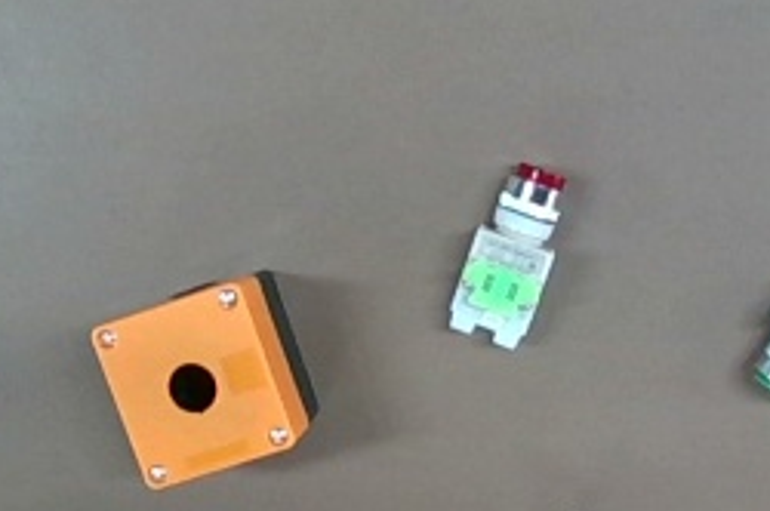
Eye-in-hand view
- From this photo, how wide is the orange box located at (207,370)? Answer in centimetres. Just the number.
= 8.3
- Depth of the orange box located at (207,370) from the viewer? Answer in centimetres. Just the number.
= 52.6
